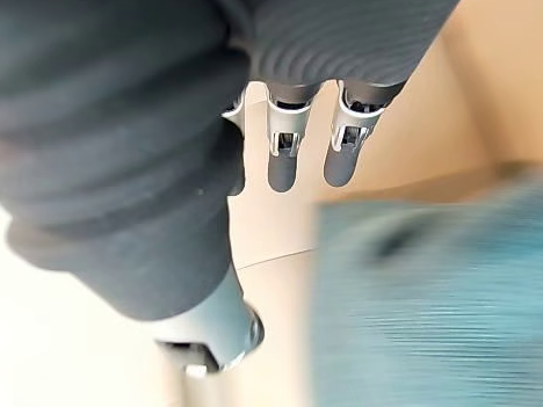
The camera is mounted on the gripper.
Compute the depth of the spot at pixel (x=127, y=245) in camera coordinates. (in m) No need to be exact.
0.06 meters.

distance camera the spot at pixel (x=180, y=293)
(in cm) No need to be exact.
8 centimeters.

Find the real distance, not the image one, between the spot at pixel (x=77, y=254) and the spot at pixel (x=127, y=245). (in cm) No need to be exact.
1 centimeter.

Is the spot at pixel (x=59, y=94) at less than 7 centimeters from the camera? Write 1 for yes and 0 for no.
1

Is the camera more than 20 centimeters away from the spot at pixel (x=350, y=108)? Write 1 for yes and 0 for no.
0

